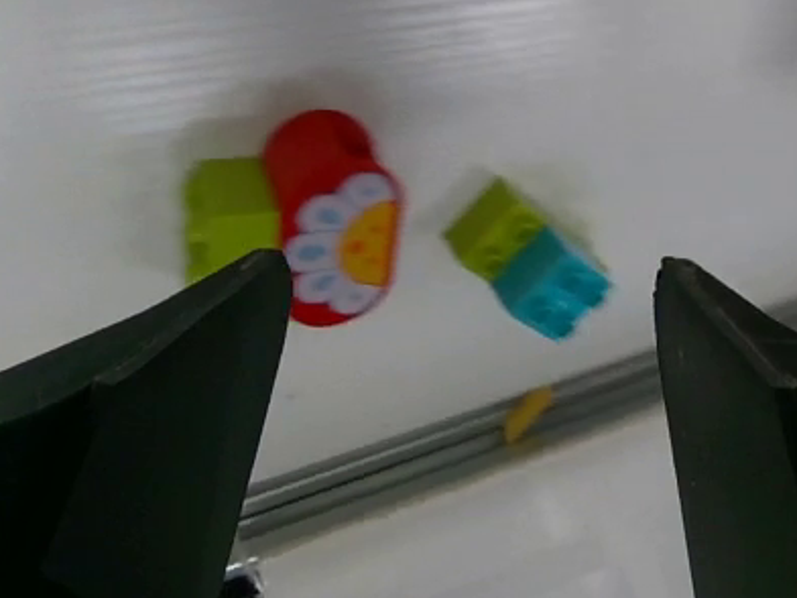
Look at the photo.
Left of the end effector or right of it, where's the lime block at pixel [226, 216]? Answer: left
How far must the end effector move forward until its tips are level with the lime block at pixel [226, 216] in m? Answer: 0.05
